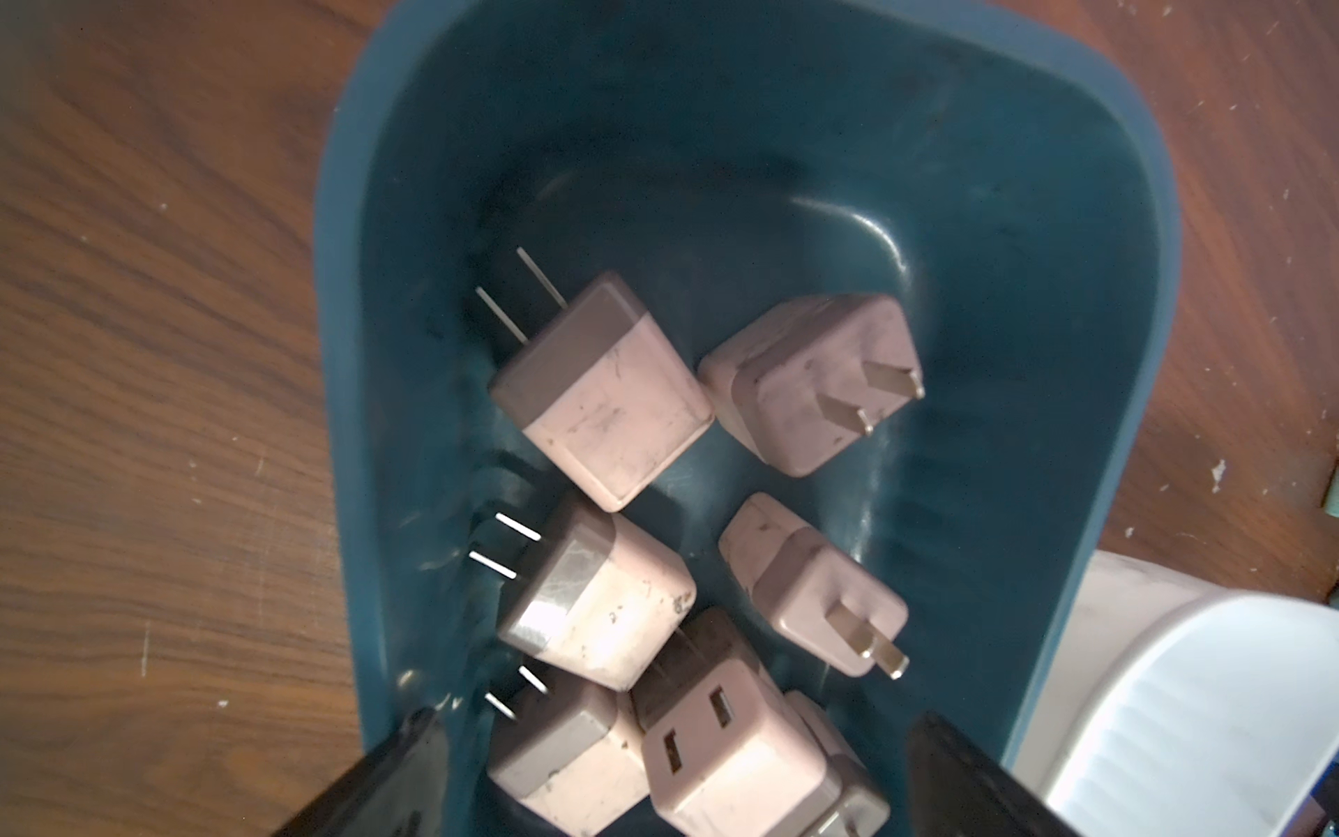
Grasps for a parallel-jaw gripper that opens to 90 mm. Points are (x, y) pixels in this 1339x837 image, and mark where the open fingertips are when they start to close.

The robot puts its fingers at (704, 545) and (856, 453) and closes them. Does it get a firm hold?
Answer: No

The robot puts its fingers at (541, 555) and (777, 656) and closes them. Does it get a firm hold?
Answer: No

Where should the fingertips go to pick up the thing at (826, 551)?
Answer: [[764, 647], [865, 512]]

